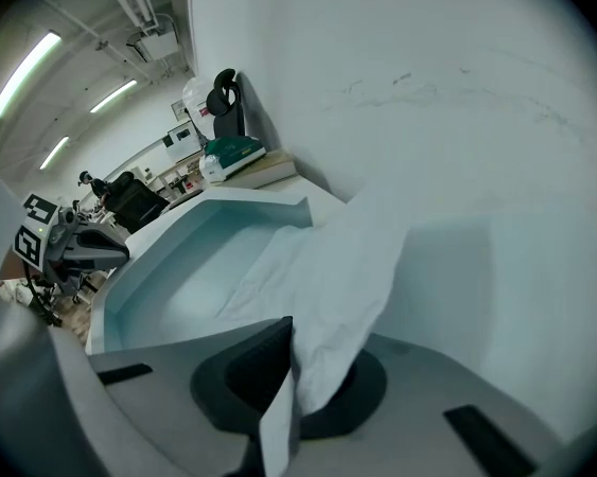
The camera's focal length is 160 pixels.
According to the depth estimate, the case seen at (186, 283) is 210 mm from the camera.
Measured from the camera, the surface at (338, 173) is 313 mm away.
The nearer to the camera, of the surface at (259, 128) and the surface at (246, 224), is the surface at (246, 224).
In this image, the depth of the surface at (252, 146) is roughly 376 mm.
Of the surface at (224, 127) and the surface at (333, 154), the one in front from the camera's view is the surface at (333, 154).
